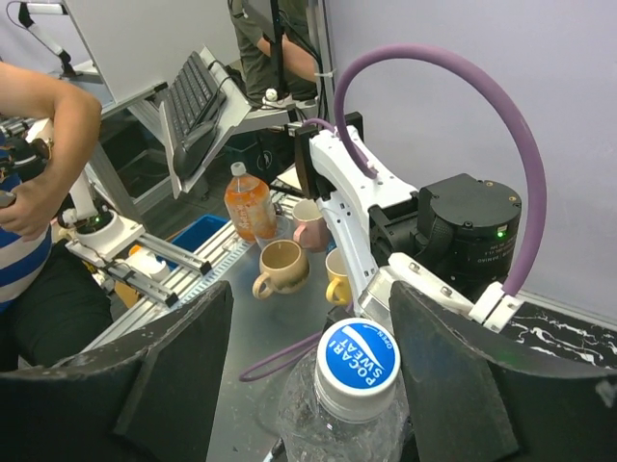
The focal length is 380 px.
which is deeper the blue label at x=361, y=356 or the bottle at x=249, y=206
The bottle.
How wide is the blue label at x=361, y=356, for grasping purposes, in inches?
0.9 in.
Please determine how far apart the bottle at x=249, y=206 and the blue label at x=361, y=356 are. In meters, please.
0.756 m.
